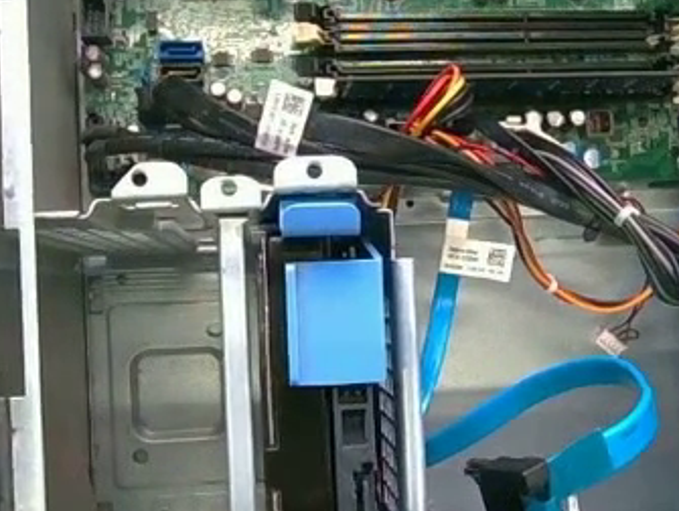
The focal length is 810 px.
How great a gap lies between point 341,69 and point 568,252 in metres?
0.120

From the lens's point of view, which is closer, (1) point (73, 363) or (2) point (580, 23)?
(1) point (73, 363)

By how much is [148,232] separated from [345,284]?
0.073 meters

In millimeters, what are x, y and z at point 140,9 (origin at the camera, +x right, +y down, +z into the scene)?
(-75, -94, 307)

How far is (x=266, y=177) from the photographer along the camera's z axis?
25.0 cm

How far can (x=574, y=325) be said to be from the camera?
0.334 m

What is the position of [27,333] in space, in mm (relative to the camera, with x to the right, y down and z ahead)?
(-60, 15, 154)

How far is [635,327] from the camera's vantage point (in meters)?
0.335

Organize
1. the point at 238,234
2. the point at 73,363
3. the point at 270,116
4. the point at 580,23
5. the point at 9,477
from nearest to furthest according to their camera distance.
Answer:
the point at 9,477 → the point at 238,234 → the point at 270,116 → the point at 73,363 → the point at 580,23

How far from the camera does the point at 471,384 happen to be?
0.329m

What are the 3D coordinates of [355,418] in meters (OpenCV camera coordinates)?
(0.004, 0.036, 0.175)

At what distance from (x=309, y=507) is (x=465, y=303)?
171 mm

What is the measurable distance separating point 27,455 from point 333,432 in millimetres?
62

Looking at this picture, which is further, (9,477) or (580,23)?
(580,23)

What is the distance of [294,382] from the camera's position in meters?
0.169

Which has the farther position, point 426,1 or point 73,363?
point 426,1

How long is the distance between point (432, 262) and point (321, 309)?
156 mm

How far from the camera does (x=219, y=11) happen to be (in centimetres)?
31.0

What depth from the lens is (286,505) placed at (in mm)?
173

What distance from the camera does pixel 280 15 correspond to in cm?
31.2

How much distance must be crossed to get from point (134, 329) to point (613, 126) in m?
0.207

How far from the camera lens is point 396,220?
322mm

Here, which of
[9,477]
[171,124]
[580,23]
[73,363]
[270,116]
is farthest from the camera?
[580,23]
